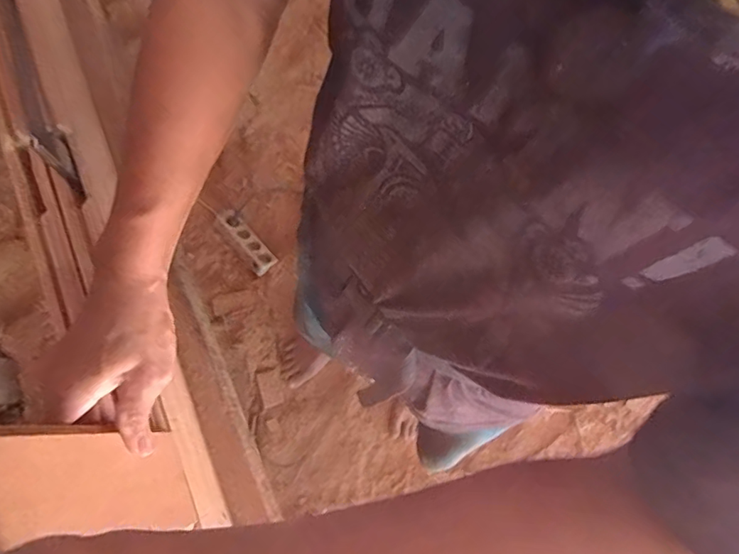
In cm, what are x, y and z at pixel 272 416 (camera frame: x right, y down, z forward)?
(-23.2, 33.4, 122.3)

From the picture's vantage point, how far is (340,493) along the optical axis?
3.927 ft

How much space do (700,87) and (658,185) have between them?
0.032 meters

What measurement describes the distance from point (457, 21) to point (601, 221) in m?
0.091

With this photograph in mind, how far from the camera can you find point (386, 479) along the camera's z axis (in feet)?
4.002

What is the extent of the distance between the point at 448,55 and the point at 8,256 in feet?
4.417

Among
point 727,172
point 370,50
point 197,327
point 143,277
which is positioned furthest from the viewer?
point 197,327

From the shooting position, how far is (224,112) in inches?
14.51

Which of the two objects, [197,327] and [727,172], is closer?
[727,172]

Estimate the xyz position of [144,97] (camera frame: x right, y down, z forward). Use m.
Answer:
(-0.151, -0.121, 0.344)

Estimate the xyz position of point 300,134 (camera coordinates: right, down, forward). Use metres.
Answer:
(-0.198, -0.406, 1.460)

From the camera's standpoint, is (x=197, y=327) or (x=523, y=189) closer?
(x=523, y=189)

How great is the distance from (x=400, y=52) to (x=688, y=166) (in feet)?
0.398

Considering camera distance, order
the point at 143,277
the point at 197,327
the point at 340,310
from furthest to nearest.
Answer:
the point at 197,327 > the point at 340,310 > the point at 143,277

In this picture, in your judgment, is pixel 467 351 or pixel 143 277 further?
pixel 143 277

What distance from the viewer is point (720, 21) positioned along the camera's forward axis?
12.0 cm

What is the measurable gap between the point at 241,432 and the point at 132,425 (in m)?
0.213

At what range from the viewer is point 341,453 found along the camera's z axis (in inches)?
48.28

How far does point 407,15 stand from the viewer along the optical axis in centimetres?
20.3

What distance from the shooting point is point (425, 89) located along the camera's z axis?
22.6cm

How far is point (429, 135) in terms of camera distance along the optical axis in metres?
0.246

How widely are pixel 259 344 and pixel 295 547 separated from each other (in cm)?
108.0

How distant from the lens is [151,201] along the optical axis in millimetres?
351
